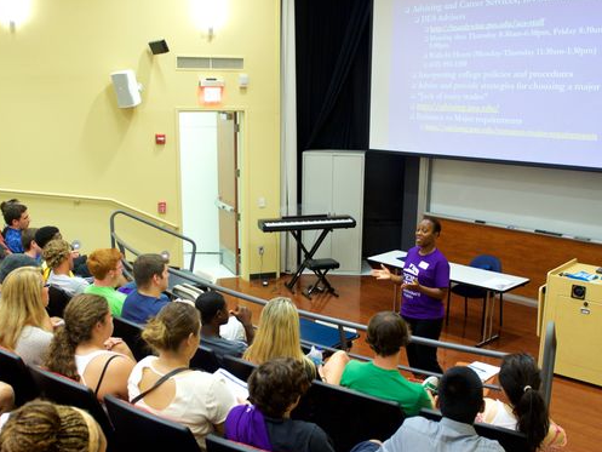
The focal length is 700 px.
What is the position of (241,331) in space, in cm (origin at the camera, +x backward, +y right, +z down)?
(-455, -39, 69)

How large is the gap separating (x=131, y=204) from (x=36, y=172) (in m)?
1.18

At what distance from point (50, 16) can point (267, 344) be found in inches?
243

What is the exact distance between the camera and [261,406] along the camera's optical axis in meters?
2.65

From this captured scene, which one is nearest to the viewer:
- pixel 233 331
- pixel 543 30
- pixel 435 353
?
pixel 233 331

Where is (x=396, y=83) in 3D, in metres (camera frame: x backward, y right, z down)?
(-8.80, 1.19, -1.77)

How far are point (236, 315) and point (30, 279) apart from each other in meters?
1.51

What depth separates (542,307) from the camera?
648cm

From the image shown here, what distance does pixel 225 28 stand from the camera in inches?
351

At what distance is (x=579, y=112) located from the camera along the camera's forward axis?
283 inches

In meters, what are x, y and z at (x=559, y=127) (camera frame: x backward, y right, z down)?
(-7.37, 2.69, -1.02)

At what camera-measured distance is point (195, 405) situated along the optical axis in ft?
9.28

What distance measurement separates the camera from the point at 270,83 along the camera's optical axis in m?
9.30

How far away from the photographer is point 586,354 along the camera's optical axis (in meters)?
6.07

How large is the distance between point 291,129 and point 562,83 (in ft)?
11.8

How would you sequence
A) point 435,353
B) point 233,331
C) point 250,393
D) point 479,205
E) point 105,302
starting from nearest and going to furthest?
point 250,393 < point 105,302 < point 233,331 < point 435,353 < point 479,205

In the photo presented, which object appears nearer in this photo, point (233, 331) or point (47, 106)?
point (233, 331)

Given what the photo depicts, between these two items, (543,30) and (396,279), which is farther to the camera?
(543,30)

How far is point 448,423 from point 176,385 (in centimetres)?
112

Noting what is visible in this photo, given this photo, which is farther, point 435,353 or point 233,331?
point 435,353

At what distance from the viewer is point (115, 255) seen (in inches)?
176

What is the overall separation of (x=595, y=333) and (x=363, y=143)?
15.8 feet

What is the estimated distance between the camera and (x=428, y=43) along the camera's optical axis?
8404 millimetres
